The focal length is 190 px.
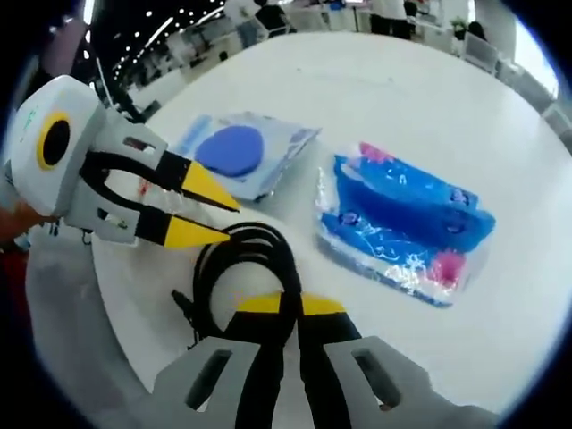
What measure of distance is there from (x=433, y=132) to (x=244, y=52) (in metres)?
0.87

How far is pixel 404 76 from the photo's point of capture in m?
0.25

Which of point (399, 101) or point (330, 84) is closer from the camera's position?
point (399, 101)

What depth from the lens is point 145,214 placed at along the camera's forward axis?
9.6cm

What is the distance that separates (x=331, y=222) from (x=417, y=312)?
9.7 cm

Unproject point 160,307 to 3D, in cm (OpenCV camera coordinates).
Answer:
(-13.8, 10.3, 14.8)

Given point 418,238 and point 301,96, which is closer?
point 418,238

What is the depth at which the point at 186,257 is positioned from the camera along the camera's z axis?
170 millimetres

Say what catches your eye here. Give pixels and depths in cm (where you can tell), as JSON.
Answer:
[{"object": "cable", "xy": [210, 268]}, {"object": "blue disc", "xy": [237, 152], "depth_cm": 21.0}, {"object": "blue-and-pink plastic packet", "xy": [402, 223], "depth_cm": 12.0}]

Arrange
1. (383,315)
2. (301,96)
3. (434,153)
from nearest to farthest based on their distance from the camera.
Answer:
1. (383,315)
2. (434,153)
3. (301,96)

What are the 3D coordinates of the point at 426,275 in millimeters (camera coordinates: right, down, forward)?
(101, 48, 107)

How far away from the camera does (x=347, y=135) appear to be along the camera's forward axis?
0.20 metres

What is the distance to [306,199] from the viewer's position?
0.17m

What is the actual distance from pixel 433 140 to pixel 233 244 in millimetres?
244

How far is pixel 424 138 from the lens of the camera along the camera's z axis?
0.17m

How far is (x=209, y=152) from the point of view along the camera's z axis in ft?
0.74

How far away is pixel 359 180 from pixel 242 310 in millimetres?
110

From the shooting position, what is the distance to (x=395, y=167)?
0.14m
